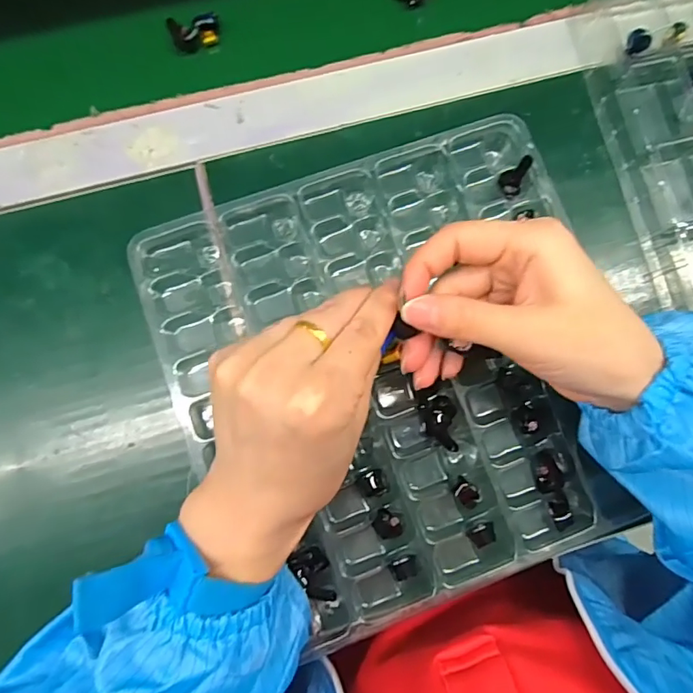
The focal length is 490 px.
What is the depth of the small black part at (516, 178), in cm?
30.6
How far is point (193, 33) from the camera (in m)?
0.330
